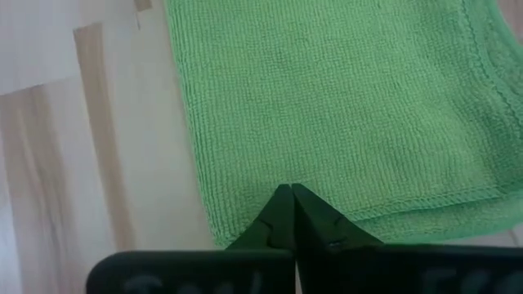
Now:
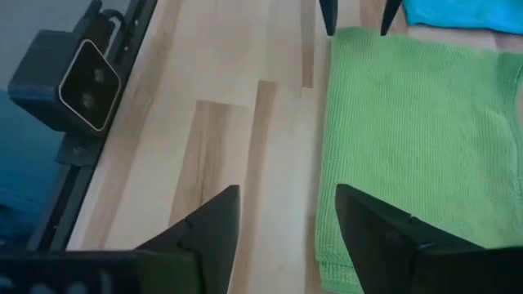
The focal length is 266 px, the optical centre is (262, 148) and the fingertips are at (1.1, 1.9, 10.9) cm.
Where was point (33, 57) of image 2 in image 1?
out of view
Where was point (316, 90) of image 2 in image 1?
[159, 7]
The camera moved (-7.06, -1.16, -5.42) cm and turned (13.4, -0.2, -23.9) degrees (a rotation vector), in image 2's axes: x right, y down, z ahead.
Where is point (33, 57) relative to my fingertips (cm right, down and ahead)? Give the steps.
Match in image 1: out of view, so can't triangulate
Depth ≈ 13.7 cm
Right of the camera ≈ -12.0 cm
Down from the camera ≈ -4.7 cm
From the fingertips = (right, down, depth) - fingertips = (-12.0, -4.7, 13.7) - (1.1, 1.9, 10.9) = (-13.1, -6.6, 2.8) cm
Would closing now pinch that exact spot? no
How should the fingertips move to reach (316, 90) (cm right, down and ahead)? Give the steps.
Match in image 1: (159, 7)
Lens distortion: small
With the camera's turn undone = (159, 7) rotated by (-13.4, 0.2, 23.9) degrees = (218, 52)
Shift in x = 218 - 316 = -98 px
Pixels from centre = 218 - 262 = -44 px
Depth = (focal length · move right - pixels from centre · move ahead) / shift = (266 · (-7.06) - (-44) · (-5.42)) / (-98) = (-1877.96 - 238.48) / (-98) = -2116.44 / (-98) = 21.6 cm
Right of the camera = (x - centre x) · depth / focal length = (316 - 262) · 21.6 / 266 = 4.4 cm
Down from the camera = (y - centre y) · depth / focal length = (90 - 148) · 21.6 / 266 = -4.7 cm
From the fingertips = (right, down, depth) - fingertips = (4.4, -4.7, 21.6) - (1.1, 1.9, 10.9) = (3.3, -6.6, 10.7) cm
Would closing now pinch that exact spot? no
